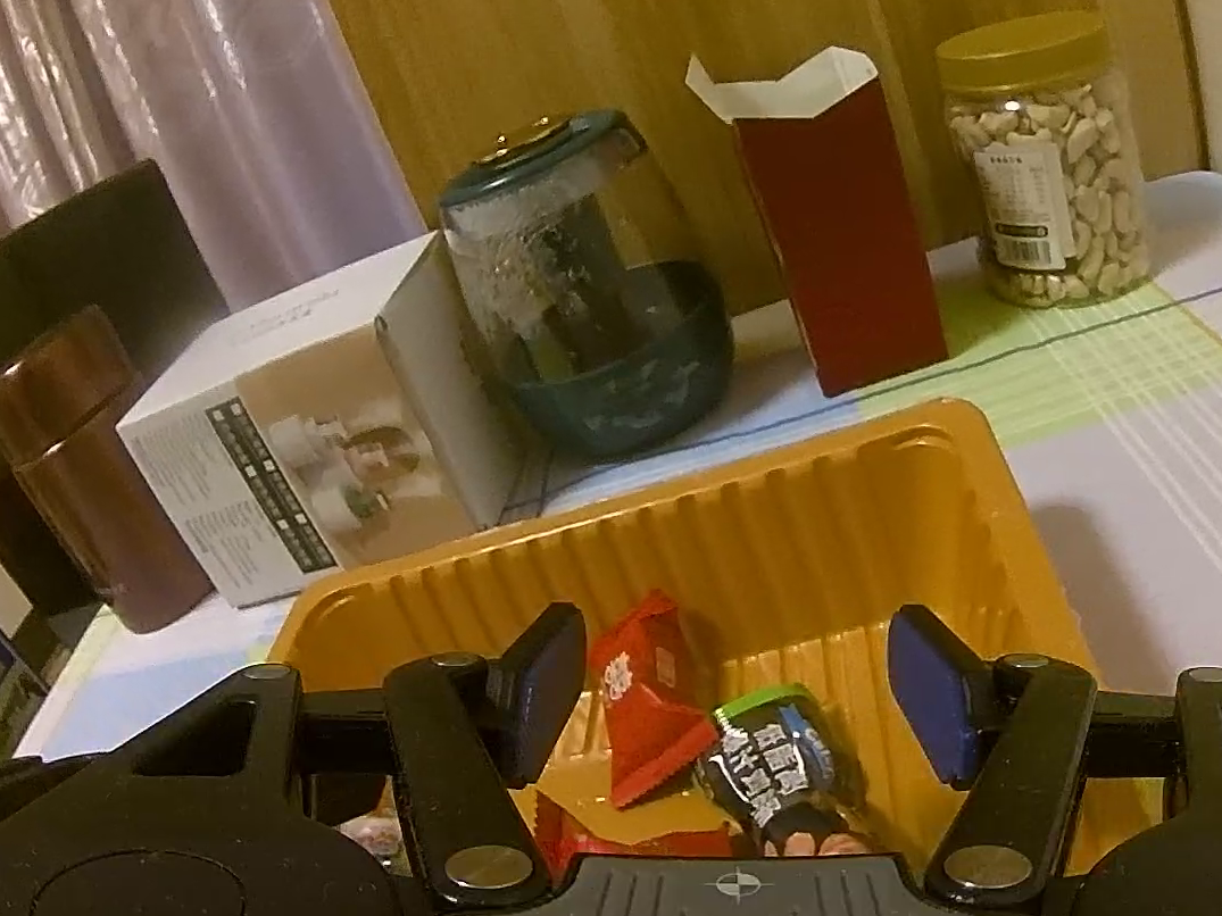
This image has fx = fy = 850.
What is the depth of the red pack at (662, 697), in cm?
27.7
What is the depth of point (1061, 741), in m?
0.07
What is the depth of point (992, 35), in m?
0.40
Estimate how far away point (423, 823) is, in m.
0.06
